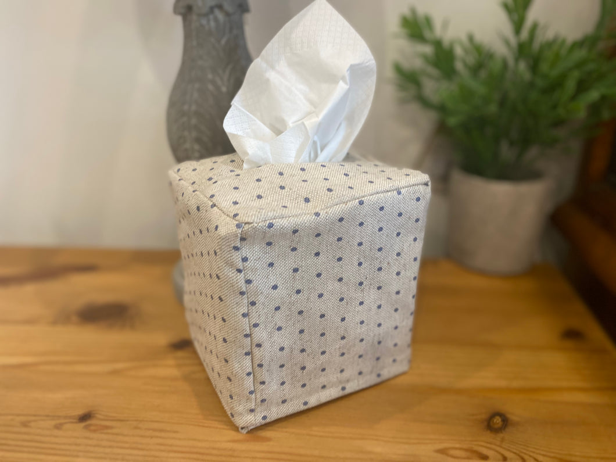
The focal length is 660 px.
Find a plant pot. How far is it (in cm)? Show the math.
Location: (495, 222)
Endpoints: (449, 247), (550, 190)
Apparent size = √((550 − 449)² + (247 − 190)²) = 116 px
True size ≈ 10.2 cm
Distance from the camera = focal length × true size / apparent size = 660 × 10.2 / 116 = 58.0 cm
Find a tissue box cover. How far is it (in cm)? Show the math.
Location: (297, 277)
Endpoints: (265, 422), (325, 164)
Apparent size = √((325 − 265)² + (422 − 164)²) = 265 px
True size ≈ 16.0 cm
Distance from the camera = focal length × true size / apparent size = 660 × 16.0 / 265 = 39.8 cm
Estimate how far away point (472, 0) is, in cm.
57.4
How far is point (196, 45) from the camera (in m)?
0.478
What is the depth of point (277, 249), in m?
0.372
